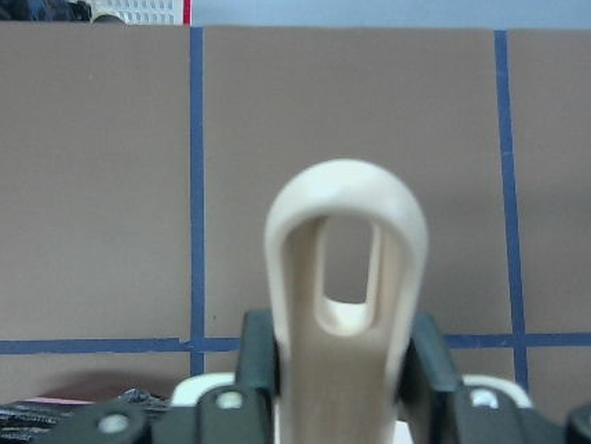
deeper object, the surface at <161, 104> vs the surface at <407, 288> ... surface at <161, 104>
